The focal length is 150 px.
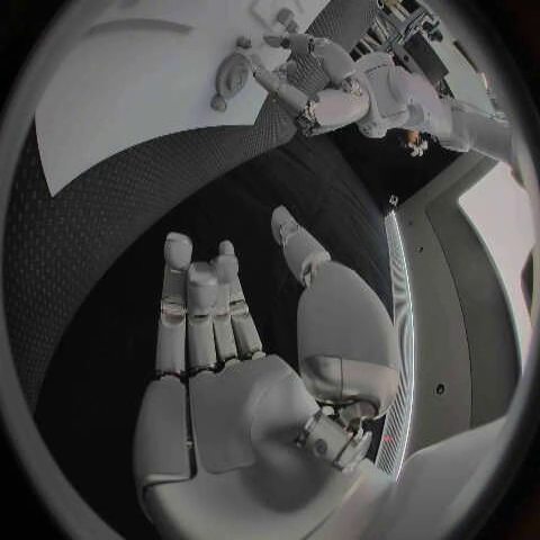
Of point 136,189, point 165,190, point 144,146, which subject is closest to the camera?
point 144,146

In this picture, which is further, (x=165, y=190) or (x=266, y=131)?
(x=266, y=131)

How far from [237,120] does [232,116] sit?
0.095 ft

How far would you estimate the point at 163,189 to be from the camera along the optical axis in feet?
0.708

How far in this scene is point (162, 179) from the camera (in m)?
0.198

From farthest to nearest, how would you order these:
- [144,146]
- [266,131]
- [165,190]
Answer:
[266,131], [165,190], [144,146]

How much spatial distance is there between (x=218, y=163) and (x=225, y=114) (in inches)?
4.70

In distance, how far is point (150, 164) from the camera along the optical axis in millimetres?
157

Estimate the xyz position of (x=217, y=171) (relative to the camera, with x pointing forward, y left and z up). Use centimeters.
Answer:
(34.2, 12.2, 19.8)

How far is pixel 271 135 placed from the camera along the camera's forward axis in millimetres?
467

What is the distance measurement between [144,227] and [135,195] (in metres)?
0.074

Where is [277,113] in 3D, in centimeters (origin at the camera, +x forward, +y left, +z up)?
(36.2, -3.5, 37.6)

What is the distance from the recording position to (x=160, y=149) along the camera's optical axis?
0.509ft

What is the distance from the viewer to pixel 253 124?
1.038 ft

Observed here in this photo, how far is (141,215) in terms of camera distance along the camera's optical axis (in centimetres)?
20.0

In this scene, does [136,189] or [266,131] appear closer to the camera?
[136,189]

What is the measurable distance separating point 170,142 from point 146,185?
63 millimetres

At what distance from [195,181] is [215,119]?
0.393 feet

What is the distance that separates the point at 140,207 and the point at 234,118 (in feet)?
0.724

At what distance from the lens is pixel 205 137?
220 mm

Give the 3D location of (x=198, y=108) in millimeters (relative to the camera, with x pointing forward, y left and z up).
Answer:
(156, 96, 183)

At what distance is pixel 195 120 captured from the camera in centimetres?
16.9
